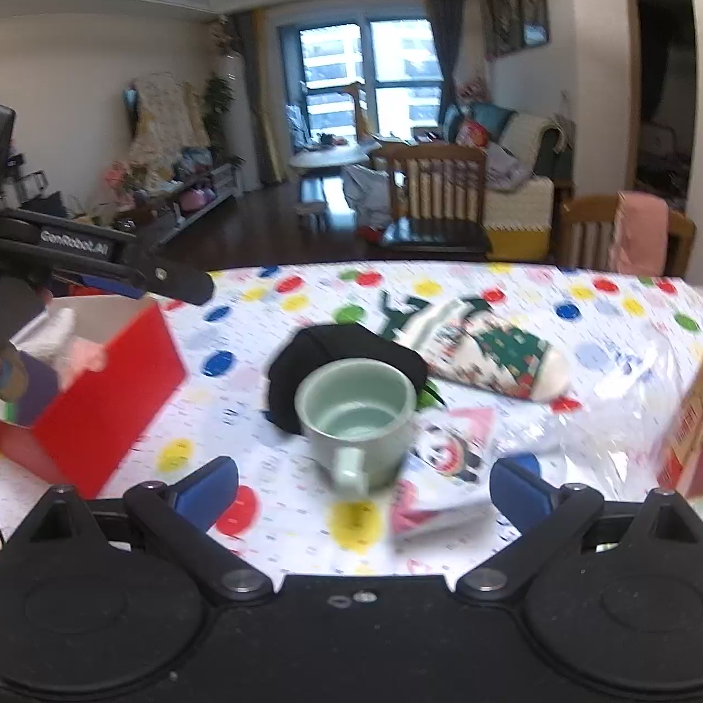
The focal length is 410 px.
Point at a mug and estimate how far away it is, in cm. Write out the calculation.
Pixel: (354, 407)
Endpoints: (337, 360), (388, 484)
Apparent span = sqrt((388 - 337)^2 + (484 - 360)^2) = 134 px
Actual span: about 10.4 cm
Depth = focal length * actual span / apparent span = 410 * 10.4 / 134 = 31.8 cm
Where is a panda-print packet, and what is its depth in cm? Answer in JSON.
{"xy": [446, 469], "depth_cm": 29.0}
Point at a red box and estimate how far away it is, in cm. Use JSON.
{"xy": [79, 439], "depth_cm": 30.1}
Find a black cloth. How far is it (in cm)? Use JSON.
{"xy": [314, 347], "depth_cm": 33.6}
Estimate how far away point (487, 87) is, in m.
3.43
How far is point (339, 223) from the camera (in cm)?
303.9
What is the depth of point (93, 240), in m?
0.15
